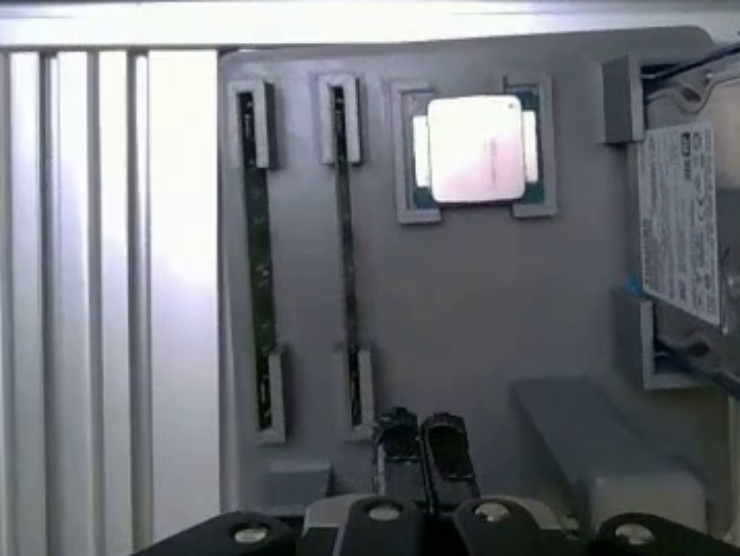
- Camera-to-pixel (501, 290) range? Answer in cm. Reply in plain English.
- Maybe 34.2 cm.
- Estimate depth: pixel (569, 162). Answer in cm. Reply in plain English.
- Roughly 33.5 cm.
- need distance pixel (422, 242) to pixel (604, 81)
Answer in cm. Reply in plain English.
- Approximately 9.9 cm.
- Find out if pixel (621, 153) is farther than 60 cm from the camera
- nope
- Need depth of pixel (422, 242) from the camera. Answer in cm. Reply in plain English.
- Approximately 34.0 cm.
